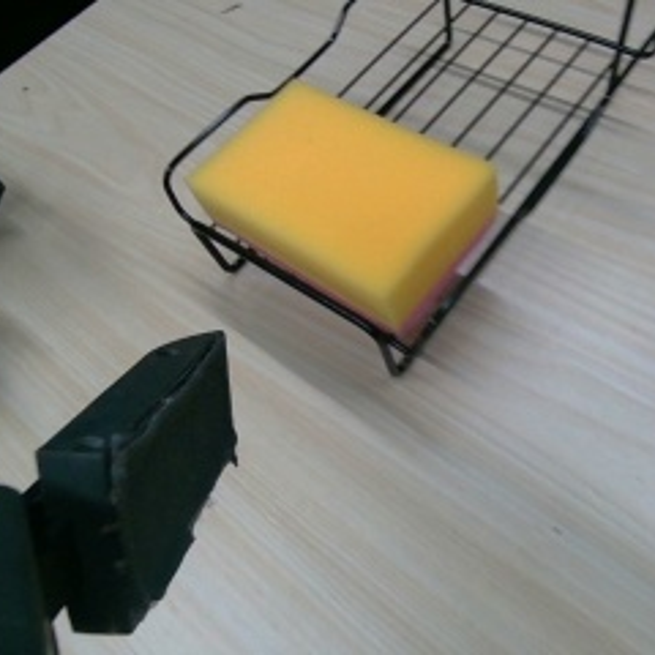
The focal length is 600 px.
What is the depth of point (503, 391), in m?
0.249
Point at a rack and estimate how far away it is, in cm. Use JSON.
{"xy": [492, 77], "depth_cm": 33.7}
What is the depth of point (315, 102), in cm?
25.3
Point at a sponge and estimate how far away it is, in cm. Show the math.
Location: (356, 197)
Edge pixels: (295, 270), (389, 120)
Span in the image = √((389 - 295)² + (270 - 120)²) = 177 px
Actual span ≈ 7.2 cm
Depth = focal length · actual span / span in the image = 600 · 7.2 / 177 = 24.4 cm
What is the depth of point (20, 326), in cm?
30.7
